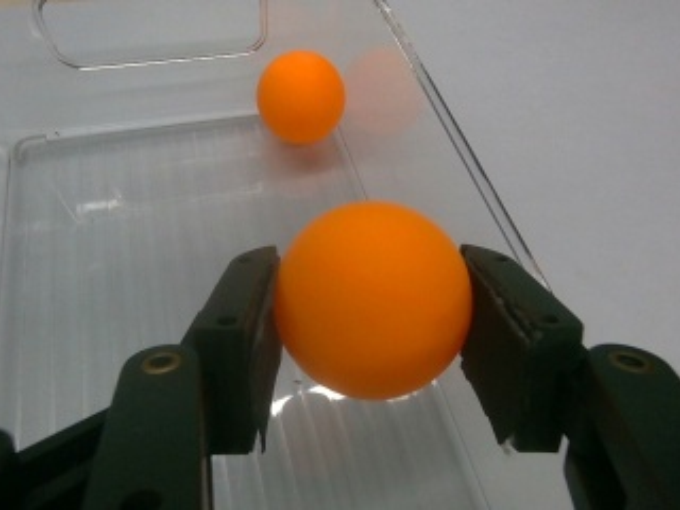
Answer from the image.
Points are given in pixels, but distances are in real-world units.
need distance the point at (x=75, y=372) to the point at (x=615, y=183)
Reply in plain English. The actual distance between the point at (x=75, y=372) and the point at (x=615, y=183) is close to 26.5 centimeters.
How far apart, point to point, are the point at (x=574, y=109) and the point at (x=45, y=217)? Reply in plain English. Measured point to point, the point at (x=574, y=109) and the point at (x=45, y=217) are 28.3 centimeters apart.
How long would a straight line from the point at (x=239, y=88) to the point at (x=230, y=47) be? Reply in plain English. The distance from the point at (x=239, y=88) to the point at (x=230, y=47) is 3.3 centimeters.
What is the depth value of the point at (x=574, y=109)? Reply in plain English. From where the picture was taken, the point at (x=574, y=109) is about 27.1 centimeters away.
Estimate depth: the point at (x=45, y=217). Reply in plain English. From the viewpoint of this photo, the point at (x=45, y=217) is 19.4 centimeters away.
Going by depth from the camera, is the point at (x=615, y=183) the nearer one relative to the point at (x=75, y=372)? No
